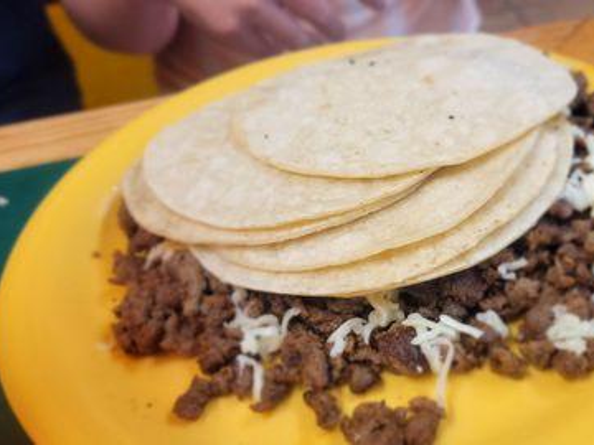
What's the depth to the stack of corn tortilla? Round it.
Maybe 46 centimeters.
